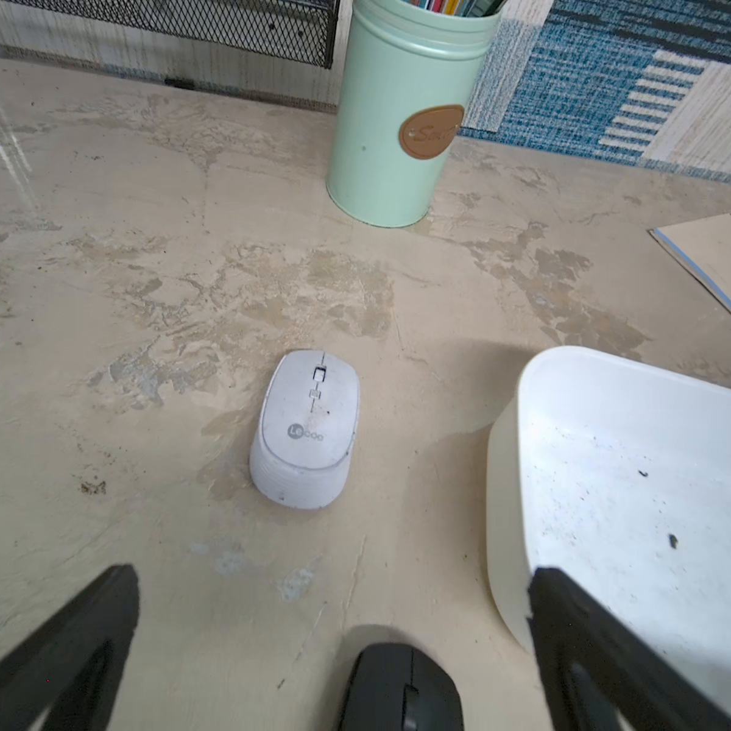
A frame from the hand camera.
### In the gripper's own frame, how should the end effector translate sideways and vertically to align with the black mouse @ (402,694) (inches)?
Right 1.1 in and down 4.5 in

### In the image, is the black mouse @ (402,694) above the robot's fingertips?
No

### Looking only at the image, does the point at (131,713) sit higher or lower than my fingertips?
Lower

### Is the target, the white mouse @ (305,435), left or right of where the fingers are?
Left

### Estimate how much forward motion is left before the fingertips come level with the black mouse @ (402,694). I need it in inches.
Approx. 1.3 in

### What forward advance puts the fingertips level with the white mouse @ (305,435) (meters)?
Approx. 0.119 m

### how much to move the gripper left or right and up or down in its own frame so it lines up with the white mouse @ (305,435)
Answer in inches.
Left 0.7 in and down 2.0 in

